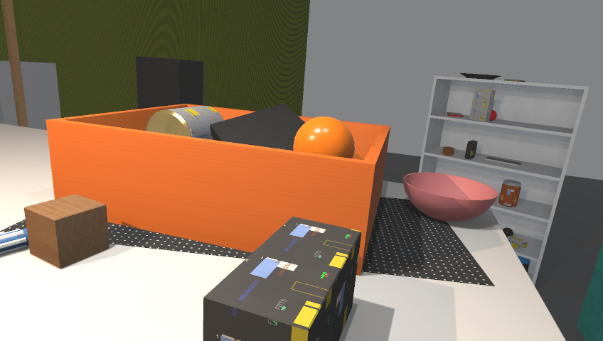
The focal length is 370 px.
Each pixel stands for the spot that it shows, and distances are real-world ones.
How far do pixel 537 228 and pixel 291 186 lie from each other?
2.02 m

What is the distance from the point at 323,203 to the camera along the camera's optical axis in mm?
375

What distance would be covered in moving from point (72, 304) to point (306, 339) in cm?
22.8

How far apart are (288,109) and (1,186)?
448 mm

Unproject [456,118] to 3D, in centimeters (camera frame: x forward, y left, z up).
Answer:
(184.9, -77.8, 26.3)

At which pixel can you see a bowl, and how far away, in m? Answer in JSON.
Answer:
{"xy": [451, 189], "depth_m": 0.619}

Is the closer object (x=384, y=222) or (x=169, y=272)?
(x=169, y=272)

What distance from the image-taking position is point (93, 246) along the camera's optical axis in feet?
1.25

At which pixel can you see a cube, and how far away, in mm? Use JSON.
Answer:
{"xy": [67, 229], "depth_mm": 353}

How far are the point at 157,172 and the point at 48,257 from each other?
0.13 meters

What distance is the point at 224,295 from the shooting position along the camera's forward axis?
209 millimetres

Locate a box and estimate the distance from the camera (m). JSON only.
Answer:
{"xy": [288, 287], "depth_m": 0.222}

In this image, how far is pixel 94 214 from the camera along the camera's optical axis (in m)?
0.38

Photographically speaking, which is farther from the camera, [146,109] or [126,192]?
[146,109]

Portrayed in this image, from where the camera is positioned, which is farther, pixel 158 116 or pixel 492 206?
pixel 492 206

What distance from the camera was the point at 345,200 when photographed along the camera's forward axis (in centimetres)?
36.8

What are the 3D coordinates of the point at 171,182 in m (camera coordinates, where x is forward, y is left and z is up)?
(0.421, 0.149, -0.013)

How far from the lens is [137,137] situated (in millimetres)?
419

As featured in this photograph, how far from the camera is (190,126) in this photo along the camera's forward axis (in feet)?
1.67

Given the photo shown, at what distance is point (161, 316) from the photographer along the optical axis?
301mm
